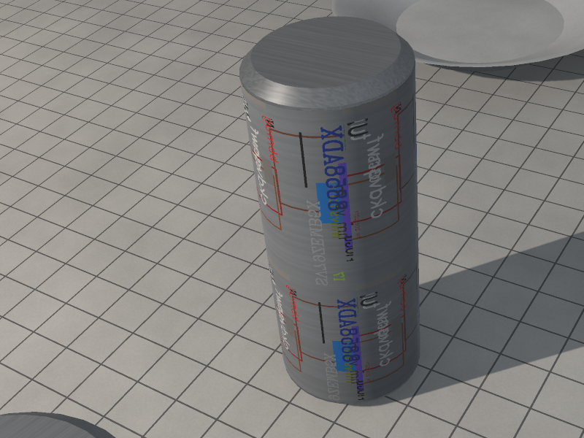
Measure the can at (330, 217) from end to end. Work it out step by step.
True span ≈ 13.8 cm
Endpoints: (326, 17), (334, 402)
Span in pixels = √((334 − 326)² + (402 − 17)²) = 385 px
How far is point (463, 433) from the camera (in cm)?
31.5
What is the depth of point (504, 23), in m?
0.546
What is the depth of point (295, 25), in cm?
28.1
